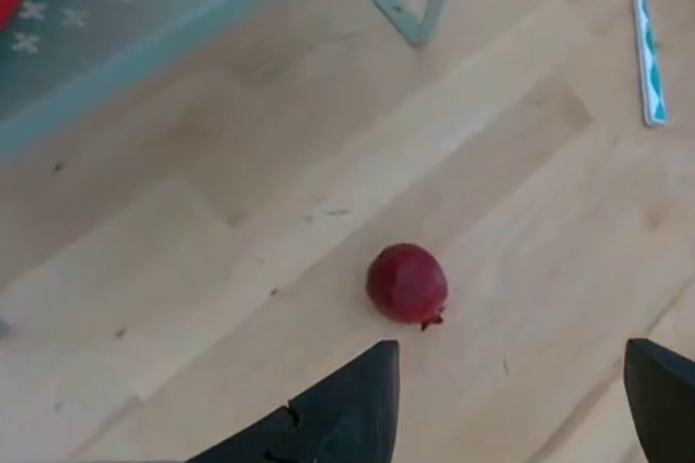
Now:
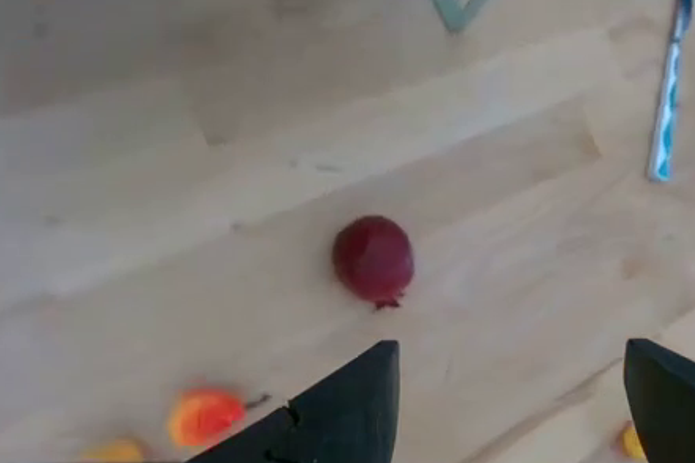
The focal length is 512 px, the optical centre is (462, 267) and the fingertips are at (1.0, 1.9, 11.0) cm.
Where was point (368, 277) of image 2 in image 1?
[406, 302]
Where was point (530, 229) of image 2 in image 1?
[544, 211]
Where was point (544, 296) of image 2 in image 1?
[575, 271]
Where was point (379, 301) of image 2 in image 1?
[423, 321]
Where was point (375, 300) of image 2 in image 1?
[420, 320]
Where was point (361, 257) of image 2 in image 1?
[395, 286]
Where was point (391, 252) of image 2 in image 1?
[421, 273]
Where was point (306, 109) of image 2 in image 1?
[304, 165]
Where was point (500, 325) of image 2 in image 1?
[541, 310]
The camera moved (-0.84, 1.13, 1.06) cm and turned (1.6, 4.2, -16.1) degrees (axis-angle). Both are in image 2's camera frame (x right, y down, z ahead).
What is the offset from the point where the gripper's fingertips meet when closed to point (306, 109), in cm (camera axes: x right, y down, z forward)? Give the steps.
Match in image 1: (304, 165)
Lens distortion: small
Corrected for the turn = (304, 165) rotated by (-1.6, -4.2, 16.1) degrees = (297, 132)
Parallax in y = 132 - 109 = 23 px
Pixels from centre = 132 - 267 = -135 px
Depth = (focal length × move down - pixels from centre × move ahead) / parallax = (512 × 1.13 - (-135) × 1.06) / 23 = (578.56 - (-143.1)) / 23 = 721.66 / 23 = 31.4 cm
Right of the camera = (x - centre x) × depth / focal length = (306 - 462) × 31.4 / 512 = -9.6 cm
Down from the camera = (y - centre y) × depth / focal length = (109 - 267) × 31.4 / 512 = -9.7 cm
From the fingertips = (right, down, depth) - fingertips = (-9.6, -9.7, 31.4) - (1.0, 1.9, 11.0) = (-10.6, -11.6, 20.4) cm
Is that point where the fingertips would close? no
